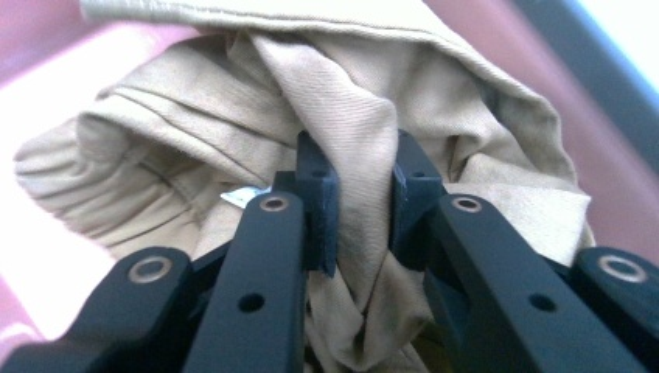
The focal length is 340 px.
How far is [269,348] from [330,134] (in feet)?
0.180

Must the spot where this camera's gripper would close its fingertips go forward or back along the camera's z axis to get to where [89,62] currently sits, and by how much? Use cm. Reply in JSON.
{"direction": "forward", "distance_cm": 3.6}

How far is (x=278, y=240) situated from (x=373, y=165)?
34 mm

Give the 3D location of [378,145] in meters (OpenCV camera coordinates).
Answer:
(0.013, -0.011, 0.089)

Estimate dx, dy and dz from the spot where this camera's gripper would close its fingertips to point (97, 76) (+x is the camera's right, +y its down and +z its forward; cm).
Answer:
(-10.4, -4.3, 3.6)

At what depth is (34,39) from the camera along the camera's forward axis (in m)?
0.141

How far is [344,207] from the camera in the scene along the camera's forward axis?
9.2 cm

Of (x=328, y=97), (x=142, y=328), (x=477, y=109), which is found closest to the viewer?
(x=142, y=328)

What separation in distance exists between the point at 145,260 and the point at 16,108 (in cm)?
12.7

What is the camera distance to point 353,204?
0.298 ft

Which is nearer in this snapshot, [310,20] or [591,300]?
[591,300]

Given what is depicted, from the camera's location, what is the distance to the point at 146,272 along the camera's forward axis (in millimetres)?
63

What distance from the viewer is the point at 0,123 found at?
136 mm

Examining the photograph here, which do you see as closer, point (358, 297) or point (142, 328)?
point (142, 328)

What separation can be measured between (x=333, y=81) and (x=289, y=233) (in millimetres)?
41

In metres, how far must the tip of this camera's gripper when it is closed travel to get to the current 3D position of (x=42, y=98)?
0.132

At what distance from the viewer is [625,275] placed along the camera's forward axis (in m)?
0.062

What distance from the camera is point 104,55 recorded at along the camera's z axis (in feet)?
0.475

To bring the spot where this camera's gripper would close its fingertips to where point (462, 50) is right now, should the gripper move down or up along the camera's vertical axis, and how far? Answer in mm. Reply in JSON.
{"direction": "up", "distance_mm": 35}

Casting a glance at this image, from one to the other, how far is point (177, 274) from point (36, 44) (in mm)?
146

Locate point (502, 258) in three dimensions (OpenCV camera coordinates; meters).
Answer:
(0.032, 0.013, 0.062)

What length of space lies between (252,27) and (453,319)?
8.8cm

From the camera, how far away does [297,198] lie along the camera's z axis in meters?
0.081

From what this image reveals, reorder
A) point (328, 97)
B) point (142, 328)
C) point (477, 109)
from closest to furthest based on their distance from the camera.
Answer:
point (142, 328)
point (328, 97)
point (477, 109)

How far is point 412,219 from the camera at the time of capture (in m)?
0.087

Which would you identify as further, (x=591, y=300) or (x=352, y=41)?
(x=352, y=41)

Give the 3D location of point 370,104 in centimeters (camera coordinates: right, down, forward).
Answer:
(1.1, -2.1, 8.7)
